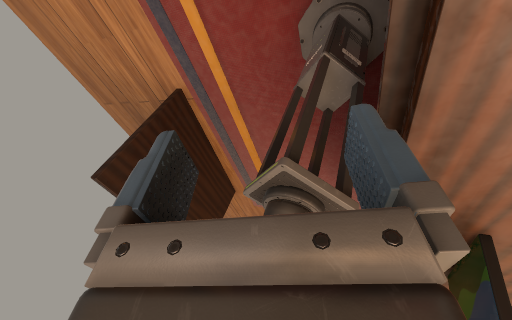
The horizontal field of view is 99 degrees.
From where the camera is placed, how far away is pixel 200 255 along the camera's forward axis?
0.207 feet

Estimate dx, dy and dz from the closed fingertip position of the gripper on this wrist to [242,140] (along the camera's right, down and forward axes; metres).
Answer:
(-0.116, -0.152, 1.694)

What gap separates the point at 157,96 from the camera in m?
1.810

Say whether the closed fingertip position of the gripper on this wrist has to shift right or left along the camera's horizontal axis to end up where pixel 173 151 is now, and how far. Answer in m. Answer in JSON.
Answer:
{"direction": "left", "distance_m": 0.050}

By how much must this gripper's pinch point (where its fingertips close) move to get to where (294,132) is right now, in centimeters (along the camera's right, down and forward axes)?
(7.9, -5.0, 34.5)

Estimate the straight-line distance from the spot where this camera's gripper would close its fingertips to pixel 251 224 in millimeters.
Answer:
71

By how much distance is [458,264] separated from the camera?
0.663 m

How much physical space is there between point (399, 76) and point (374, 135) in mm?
413

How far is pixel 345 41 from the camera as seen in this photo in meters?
0.754

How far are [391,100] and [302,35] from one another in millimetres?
743

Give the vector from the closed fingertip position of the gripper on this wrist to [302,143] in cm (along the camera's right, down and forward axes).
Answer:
(9.2, -2.5, 32.4)

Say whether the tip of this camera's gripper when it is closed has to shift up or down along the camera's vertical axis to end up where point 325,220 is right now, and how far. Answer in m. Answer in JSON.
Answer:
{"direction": "down", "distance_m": 0.027}

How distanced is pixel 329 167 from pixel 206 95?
106.7 cm

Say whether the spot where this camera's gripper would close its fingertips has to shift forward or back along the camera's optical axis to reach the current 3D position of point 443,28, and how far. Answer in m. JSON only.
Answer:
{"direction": "forward", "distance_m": 0.146}

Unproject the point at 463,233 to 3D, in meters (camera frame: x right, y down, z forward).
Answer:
(0.533, 0.189, 0.564)

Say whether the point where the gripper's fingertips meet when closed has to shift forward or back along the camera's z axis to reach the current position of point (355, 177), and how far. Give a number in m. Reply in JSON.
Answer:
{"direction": "back", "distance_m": 0.018}

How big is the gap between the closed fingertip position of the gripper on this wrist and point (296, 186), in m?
0.313

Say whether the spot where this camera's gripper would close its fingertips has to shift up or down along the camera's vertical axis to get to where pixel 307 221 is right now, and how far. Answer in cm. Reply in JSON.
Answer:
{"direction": "down", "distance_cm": 2.8}

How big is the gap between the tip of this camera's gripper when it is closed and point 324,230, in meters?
0.077

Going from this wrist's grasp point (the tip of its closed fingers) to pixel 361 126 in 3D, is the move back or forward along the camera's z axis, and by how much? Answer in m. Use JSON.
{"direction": "back", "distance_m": 0.033}
